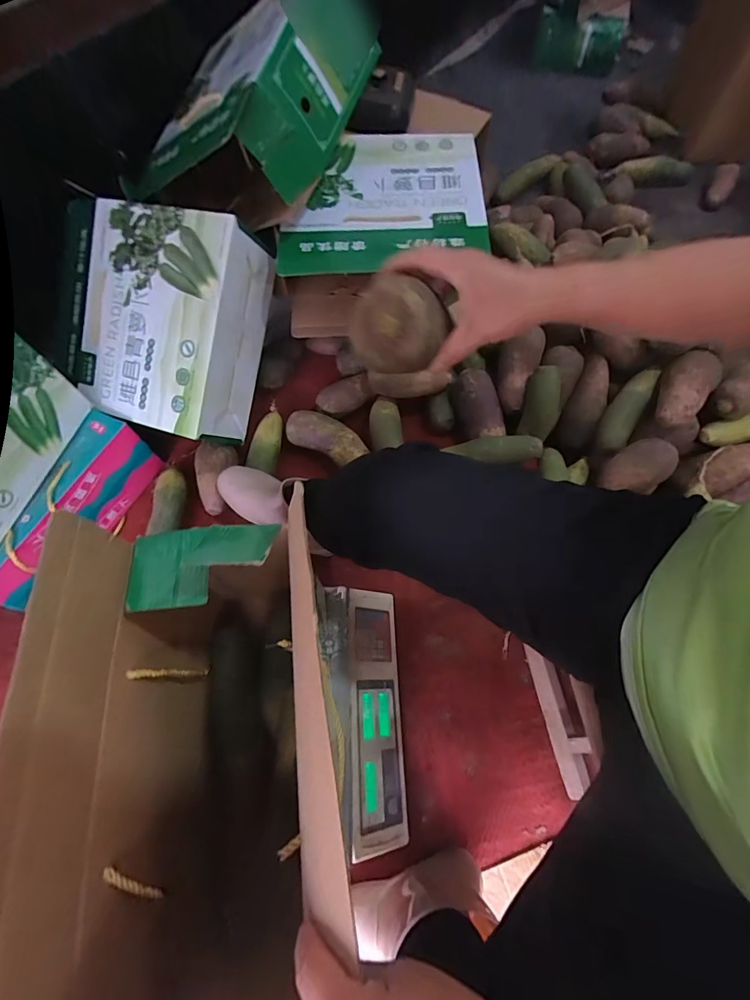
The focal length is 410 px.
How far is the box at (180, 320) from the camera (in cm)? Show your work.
Edges: (167, 207), (167, 434)
Actual size ≈ 41.3 cm
Apparent size = 434 - 207 = 227 px
Depth = focal length · actual size / apparent size = 410 · 41.3 / 227 = 74.6 cm
